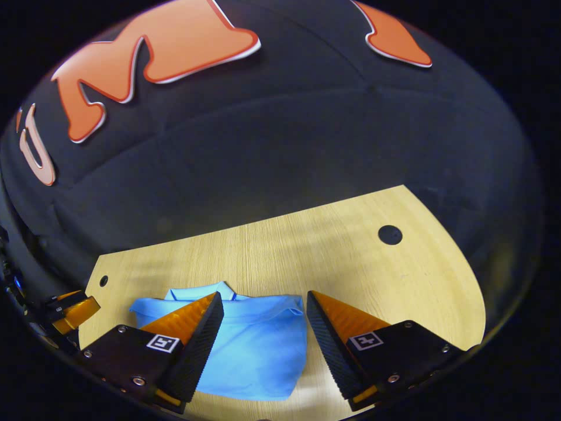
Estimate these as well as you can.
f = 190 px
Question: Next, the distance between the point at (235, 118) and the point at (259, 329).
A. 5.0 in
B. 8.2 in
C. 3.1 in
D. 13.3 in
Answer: D. 13.3 in

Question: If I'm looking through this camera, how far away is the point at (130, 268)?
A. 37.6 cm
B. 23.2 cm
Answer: A. 37.6 cm

